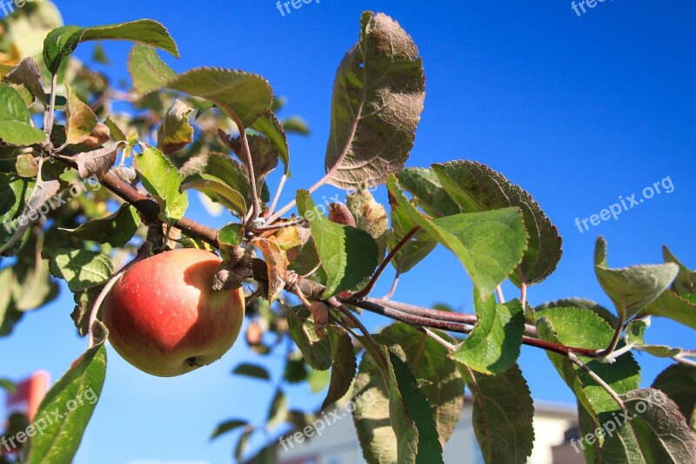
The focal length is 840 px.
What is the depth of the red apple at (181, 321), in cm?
36.3
